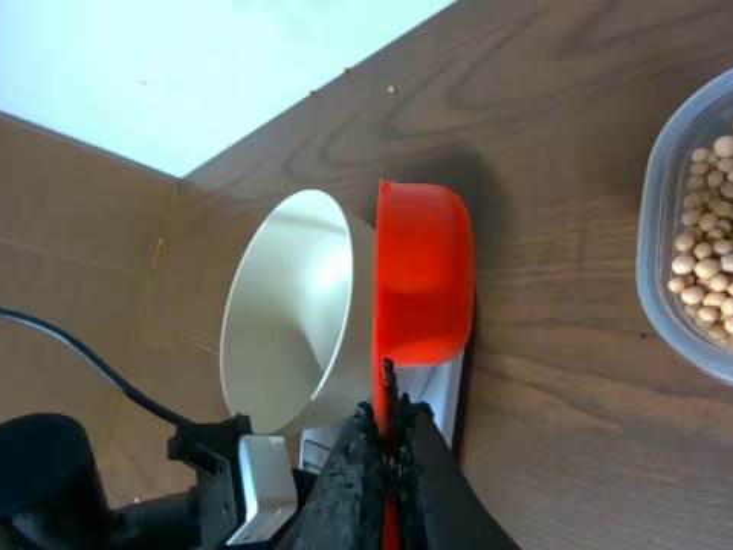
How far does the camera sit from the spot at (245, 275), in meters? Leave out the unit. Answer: 0.398
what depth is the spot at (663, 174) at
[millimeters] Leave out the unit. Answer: 187
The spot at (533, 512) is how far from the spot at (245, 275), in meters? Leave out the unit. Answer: 0.263
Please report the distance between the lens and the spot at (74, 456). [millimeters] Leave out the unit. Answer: 241
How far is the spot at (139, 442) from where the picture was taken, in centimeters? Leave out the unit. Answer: 81.3
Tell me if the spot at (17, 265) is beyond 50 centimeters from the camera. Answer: Yes
